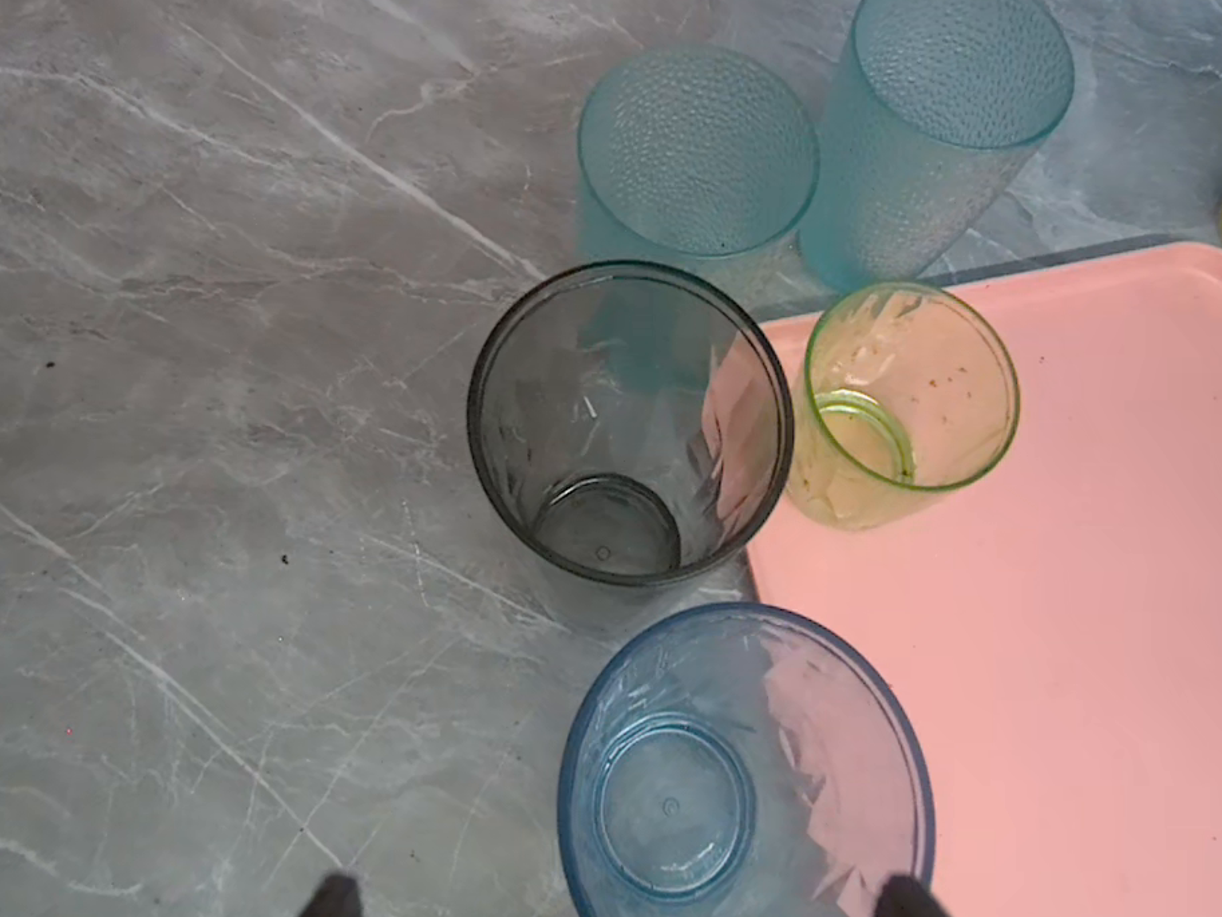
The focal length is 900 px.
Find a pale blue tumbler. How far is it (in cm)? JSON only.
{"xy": [952, 89], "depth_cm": 30.8}
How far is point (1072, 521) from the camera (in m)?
0.373
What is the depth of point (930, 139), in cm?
30.1
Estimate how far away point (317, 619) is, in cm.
33.7
